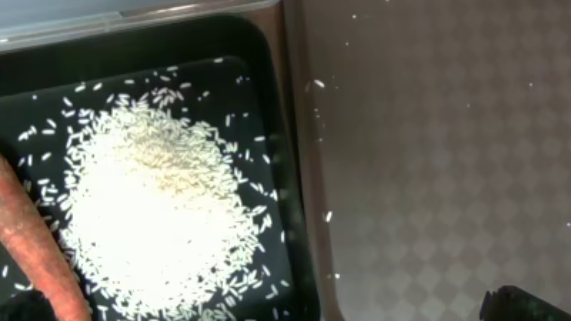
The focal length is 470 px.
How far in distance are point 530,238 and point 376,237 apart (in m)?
0.09

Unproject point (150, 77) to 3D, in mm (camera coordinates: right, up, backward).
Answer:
(-85, 52, -286)

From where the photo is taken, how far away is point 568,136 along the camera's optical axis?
0.968 ft

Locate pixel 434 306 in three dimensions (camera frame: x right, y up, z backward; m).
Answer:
(0.086, -0.085, -0.275)

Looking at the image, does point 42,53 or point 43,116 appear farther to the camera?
point 43,116

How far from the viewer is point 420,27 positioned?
0.30m

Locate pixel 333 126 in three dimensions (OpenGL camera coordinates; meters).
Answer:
(0.029, 0.021, -0.288)

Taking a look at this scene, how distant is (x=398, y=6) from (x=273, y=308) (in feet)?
0.68

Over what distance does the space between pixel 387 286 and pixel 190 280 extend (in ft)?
0.38

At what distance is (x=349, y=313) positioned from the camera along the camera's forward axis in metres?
0.27

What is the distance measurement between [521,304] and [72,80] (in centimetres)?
27.3

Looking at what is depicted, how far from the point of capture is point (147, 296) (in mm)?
266

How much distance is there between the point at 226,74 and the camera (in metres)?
0.29

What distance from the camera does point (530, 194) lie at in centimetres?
28.8

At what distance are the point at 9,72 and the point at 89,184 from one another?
0.08 m

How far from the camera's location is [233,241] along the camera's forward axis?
274 millimetres

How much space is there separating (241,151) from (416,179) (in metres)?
0.11

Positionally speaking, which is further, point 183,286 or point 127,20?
point 127,20

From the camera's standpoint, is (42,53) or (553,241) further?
(553,241)

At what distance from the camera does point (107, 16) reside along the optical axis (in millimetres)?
284

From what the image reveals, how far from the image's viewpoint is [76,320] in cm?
25.0
